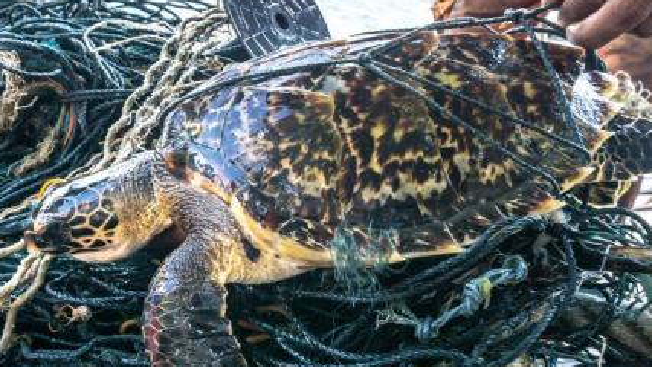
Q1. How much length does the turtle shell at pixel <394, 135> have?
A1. Approximately 42.4 centimeters.

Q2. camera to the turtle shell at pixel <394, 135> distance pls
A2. Approximately 57.0 centimeters.

